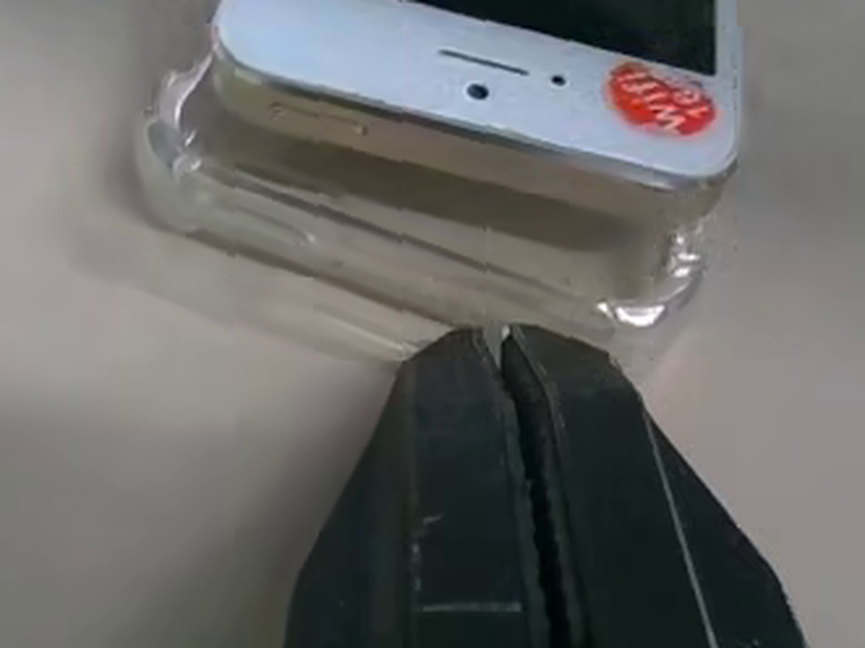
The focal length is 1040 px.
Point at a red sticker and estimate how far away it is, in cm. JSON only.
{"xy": [662, 100], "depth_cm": 10.7}
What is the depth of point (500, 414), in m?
0.076
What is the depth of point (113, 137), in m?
0.113
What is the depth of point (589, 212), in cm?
11.0
